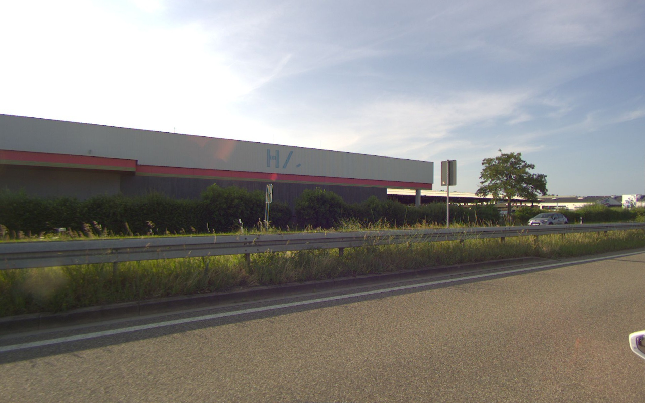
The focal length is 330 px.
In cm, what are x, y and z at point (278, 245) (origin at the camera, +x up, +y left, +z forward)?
(-73, 86, 607)

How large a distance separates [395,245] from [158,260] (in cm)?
457

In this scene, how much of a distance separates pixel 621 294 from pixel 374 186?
43.0 m

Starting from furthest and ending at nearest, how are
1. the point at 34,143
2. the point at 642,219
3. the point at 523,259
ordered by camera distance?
the point at 34,143
the point at 642,219
the point at 523,259

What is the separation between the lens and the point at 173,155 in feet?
113

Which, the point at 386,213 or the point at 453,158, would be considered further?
the point at 386,213

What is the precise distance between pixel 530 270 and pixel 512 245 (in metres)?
1.84

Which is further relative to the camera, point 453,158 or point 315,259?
point 453,158

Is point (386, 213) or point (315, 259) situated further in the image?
point (386, 213)

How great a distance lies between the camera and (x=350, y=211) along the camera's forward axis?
33913 millimetres

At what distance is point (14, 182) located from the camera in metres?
28.3

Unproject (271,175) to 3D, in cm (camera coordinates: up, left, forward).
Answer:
(331, 652, 4020)

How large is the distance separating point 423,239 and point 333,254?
8.58 ft

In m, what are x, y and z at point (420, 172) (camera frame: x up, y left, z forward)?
(4.77, -15.32, 52.93)

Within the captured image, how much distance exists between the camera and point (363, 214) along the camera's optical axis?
35.0m

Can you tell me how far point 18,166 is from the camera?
28.5 m

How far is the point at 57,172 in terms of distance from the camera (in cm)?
2983

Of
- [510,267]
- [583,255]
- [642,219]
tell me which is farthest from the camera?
[642,219]

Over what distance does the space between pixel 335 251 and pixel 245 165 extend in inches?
1312

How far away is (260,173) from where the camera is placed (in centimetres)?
3953

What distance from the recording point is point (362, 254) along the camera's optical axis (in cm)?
661

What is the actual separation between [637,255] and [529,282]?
6932mm

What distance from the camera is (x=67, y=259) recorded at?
4.48 m
